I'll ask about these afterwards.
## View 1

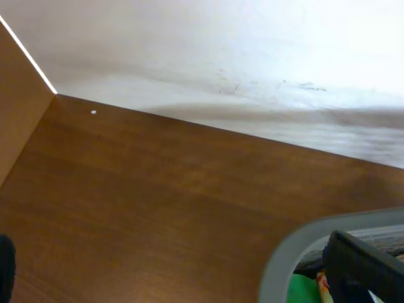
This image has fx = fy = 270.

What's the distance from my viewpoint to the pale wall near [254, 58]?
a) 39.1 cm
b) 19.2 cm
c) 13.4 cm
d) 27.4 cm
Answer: a
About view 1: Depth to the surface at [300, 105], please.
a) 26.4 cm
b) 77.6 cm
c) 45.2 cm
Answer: c
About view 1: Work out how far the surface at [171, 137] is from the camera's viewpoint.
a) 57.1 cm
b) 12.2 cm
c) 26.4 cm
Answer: a
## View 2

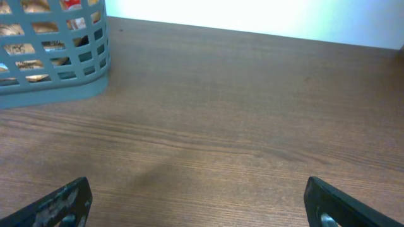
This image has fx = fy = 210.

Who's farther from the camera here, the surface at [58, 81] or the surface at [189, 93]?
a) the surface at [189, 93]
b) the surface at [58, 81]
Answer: a
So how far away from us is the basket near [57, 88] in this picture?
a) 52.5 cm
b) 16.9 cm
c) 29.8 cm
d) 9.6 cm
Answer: c
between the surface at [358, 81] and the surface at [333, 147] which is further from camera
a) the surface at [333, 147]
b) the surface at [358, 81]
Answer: b
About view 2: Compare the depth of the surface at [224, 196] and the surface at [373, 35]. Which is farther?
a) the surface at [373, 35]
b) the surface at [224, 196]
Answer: a
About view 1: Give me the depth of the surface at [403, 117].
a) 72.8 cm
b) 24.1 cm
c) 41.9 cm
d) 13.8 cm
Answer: c
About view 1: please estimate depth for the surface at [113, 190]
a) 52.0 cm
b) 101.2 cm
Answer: a
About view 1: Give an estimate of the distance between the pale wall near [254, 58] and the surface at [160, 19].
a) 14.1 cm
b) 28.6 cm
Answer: a
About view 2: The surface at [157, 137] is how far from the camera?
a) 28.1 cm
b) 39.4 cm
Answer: a
